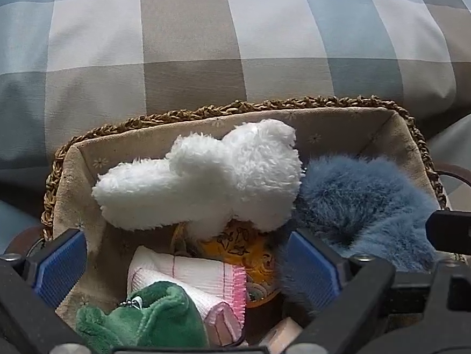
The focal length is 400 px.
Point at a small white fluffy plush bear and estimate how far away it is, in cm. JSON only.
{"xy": [247, 173], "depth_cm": 20.2}
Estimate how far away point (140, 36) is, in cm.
25.4
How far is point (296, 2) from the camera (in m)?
0.279
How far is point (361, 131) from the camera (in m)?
0.251
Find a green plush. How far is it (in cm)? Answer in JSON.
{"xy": [158, 317], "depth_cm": 13.8}
